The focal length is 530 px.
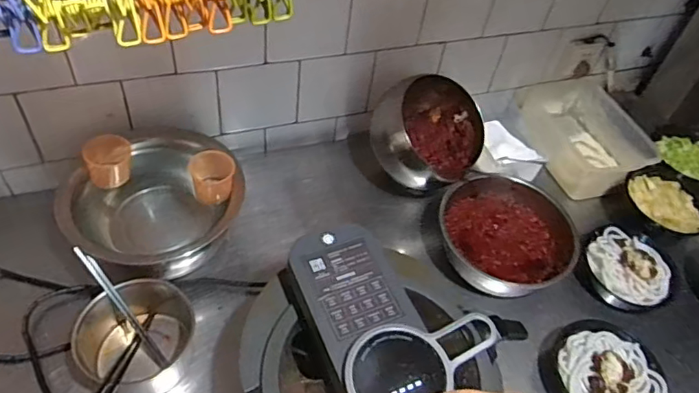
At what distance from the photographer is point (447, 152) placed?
109.6cm

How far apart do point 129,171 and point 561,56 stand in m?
1.01

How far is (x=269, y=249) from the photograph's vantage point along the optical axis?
0.98 meters

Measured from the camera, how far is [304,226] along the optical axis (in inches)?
39.77

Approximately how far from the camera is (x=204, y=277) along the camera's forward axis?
2.914ft

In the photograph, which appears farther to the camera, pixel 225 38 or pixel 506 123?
pixel 506 123

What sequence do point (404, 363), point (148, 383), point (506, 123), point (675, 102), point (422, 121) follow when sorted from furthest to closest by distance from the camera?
point (675, 102) → point (506, 123) → point (422, 121) → point (148, 383) → point (404, 363)

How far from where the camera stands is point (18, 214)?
3.110 ft

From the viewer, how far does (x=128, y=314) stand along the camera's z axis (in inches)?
30.07

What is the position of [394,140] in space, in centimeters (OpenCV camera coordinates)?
(8.3, -10.3, 95.8)

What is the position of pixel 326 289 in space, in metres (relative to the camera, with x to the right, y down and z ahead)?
(-0.028, 0.114, 0.650)

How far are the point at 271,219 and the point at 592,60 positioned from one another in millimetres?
895

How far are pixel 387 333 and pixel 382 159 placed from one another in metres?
0.46

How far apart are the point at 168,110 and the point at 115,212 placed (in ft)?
0.68

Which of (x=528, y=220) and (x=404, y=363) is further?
(x=528, y=220)

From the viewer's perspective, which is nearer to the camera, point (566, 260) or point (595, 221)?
point (566, 260)

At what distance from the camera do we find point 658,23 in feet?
4.43

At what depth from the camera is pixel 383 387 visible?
570 mm

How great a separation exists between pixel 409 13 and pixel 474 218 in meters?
0.42

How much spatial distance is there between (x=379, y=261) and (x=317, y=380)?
165 millimetres

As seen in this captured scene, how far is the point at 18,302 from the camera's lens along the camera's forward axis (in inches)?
32.71

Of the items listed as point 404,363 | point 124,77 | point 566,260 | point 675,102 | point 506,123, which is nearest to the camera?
point 404,363

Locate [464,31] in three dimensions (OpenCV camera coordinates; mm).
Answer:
(241, -347, 1092)
